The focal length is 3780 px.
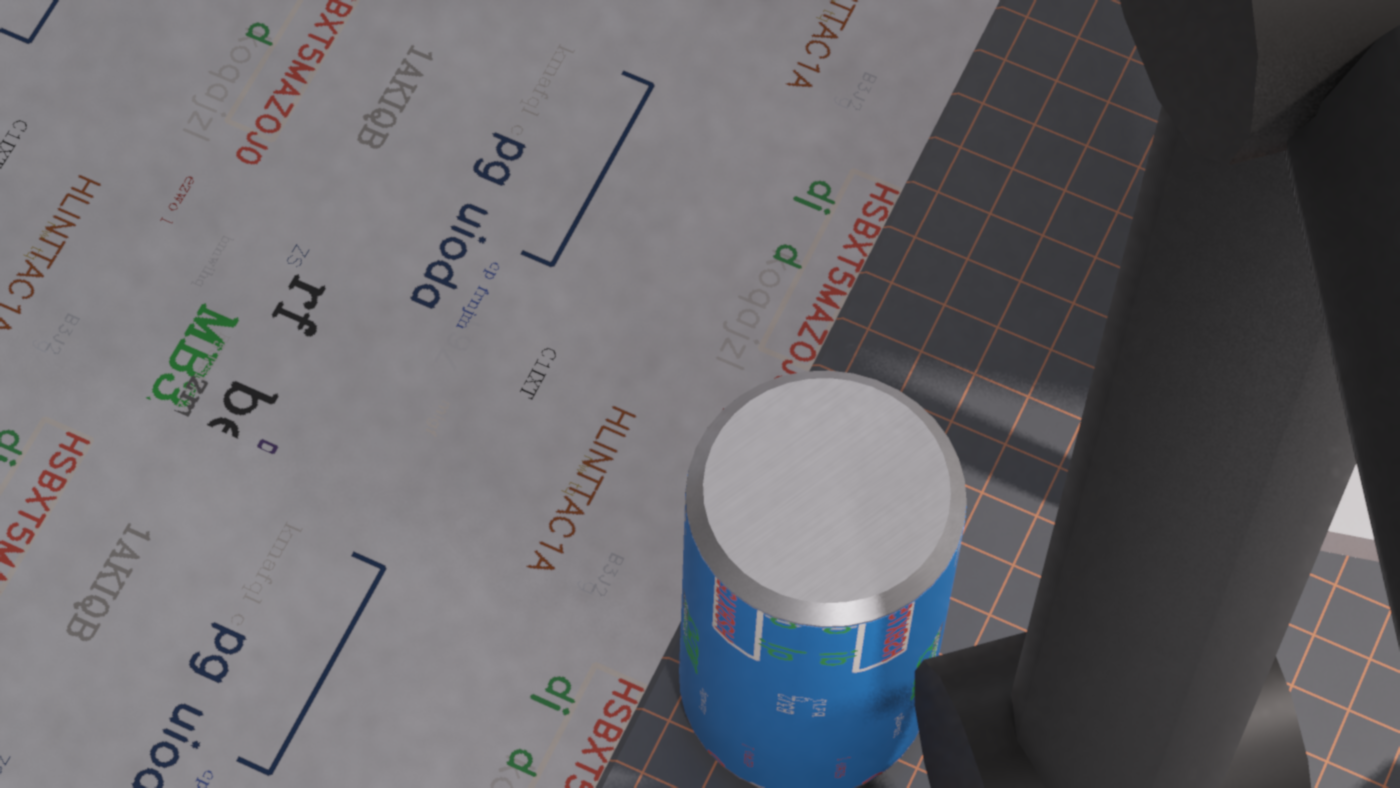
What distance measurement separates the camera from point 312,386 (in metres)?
1.791

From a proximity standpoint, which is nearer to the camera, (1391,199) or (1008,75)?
(1391,199)

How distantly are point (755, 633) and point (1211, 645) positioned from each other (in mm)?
197

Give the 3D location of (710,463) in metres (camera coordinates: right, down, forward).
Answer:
(0.002, 0.016, 0.886)

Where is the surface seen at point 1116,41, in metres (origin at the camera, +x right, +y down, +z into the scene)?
(0.119, -0.101, 1.082)

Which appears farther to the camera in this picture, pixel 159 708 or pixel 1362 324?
pixel 159 708

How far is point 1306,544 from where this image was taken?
26.78 inches

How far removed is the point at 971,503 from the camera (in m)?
1.016

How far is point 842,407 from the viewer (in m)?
0.893

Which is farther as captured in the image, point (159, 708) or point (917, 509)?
point (159, 708)

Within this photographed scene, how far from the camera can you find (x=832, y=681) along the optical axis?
903 mm

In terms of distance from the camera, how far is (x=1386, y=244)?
0.494 metres

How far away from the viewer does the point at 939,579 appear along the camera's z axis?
0.881 metres

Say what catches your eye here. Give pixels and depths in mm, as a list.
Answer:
- can (815, 577): 873 mm

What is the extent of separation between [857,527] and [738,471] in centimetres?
3.1

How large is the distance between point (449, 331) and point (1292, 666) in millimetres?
860

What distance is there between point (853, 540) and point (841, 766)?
0.328ft

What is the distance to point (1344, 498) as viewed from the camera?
3.297 ft
